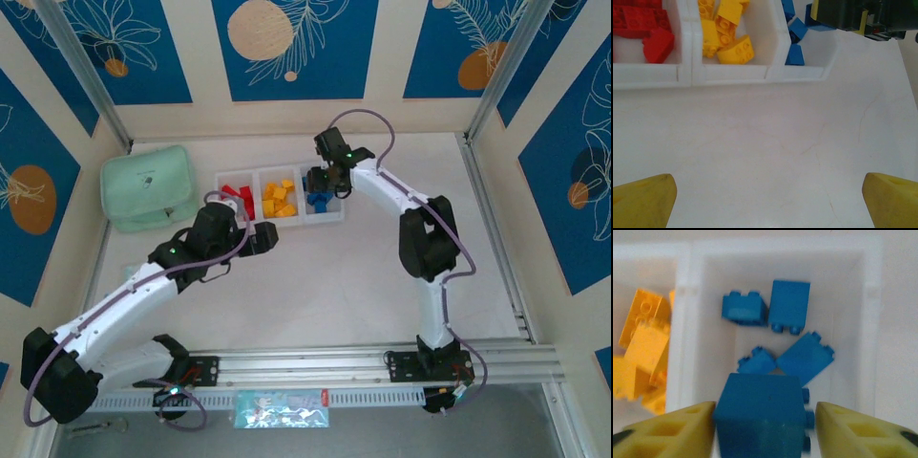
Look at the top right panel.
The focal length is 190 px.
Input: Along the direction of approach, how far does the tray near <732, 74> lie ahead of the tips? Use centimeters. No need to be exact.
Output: 18 cm
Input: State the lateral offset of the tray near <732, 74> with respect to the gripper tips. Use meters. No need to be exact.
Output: 0.05 m left
